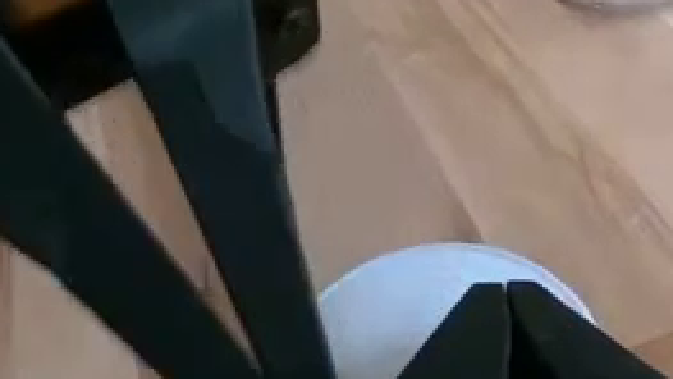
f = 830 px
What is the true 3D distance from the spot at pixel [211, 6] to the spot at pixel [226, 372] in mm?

~43 millimeters

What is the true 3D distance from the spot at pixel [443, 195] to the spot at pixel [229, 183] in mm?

~106 millimeters

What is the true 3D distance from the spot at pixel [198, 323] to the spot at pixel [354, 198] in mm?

~104 millimeters

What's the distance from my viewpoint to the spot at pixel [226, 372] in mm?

~102 millimeters

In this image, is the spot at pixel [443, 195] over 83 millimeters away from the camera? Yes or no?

yes

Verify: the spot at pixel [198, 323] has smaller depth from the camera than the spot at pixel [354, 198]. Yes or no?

yes

